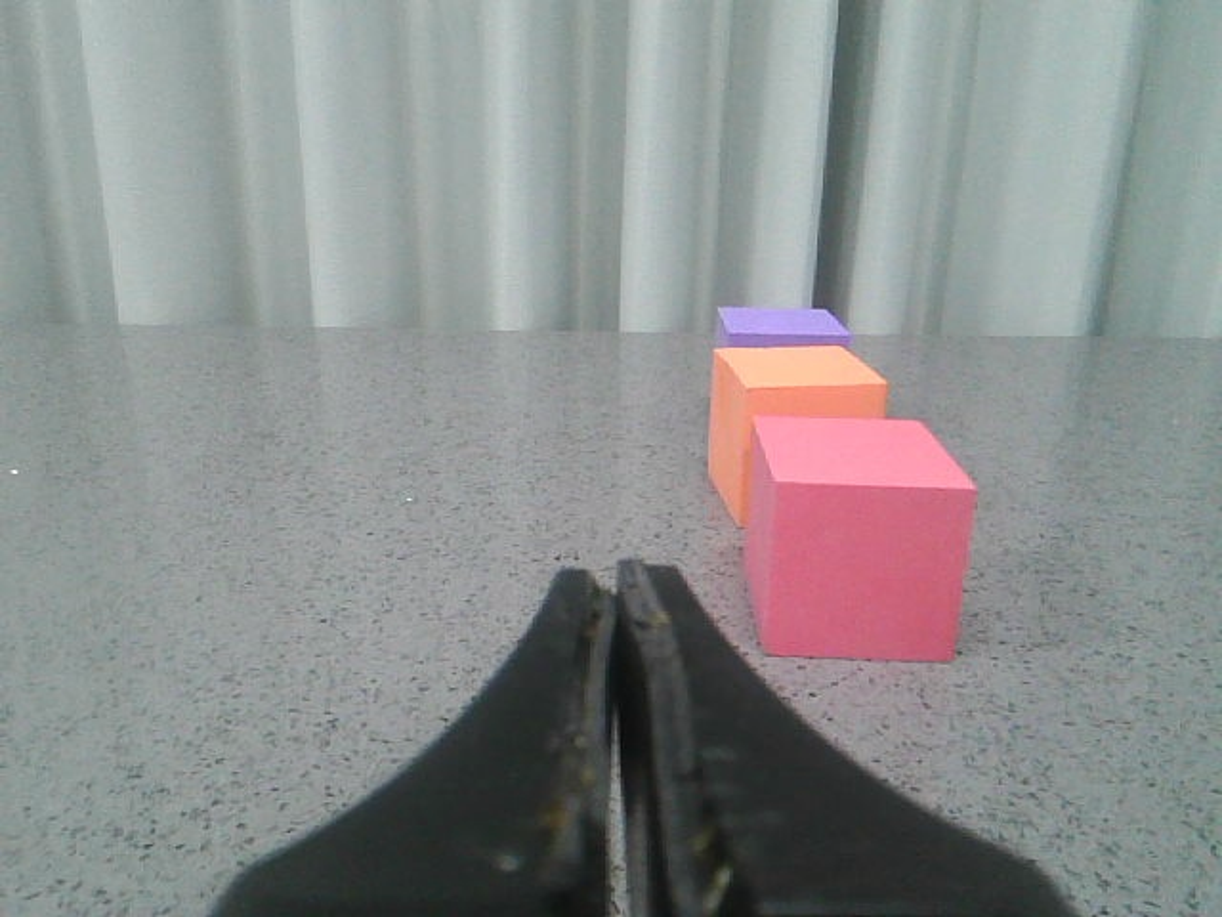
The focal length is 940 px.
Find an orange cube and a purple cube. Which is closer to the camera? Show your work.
Orange cube: pixel (757, 381), depth ≈ 38.0 cm
Purple cube: pixel (745, 325), depth ≈ 47.5 cm
Compare the depths: 38.0 < 47.5
Answer: orange cube
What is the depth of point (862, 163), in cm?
66.8
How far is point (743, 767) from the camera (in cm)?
6.9
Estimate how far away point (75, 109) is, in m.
0.66
